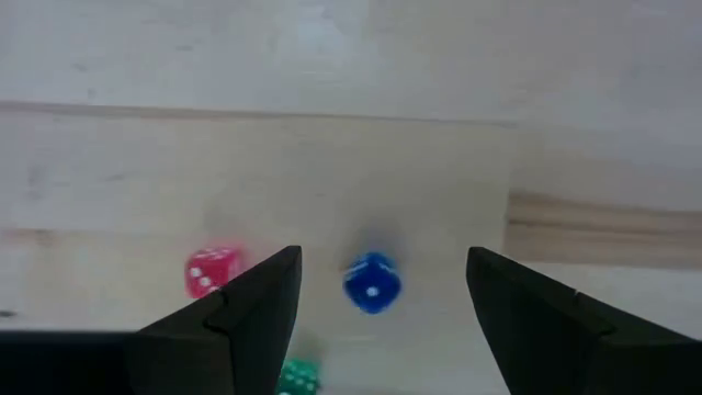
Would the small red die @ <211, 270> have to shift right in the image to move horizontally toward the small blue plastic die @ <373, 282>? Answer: Yes
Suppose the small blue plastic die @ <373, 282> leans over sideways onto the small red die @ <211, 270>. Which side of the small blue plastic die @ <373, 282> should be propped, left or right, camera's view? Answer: Left
